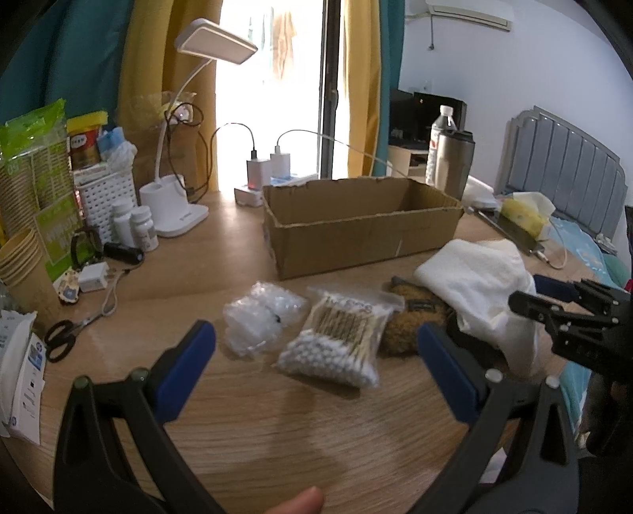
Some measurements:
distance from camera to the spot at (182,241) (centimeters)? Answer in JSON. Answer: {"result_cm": 32.3}
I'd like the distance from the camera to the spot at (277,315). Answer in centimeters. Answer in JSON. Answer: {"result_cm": 18.9}
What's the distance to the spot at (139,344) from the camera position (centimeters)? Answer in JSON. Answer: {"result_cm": 17.0}
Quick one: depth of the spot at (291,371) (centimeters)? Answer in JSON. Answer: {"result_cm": 16.7}
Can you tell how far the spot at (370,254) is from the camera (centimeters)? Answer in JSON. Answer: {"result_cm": 27.8}
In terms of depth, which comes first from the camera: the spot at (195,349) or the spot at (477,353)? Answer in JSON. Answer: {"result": "spot at (195,349)"}
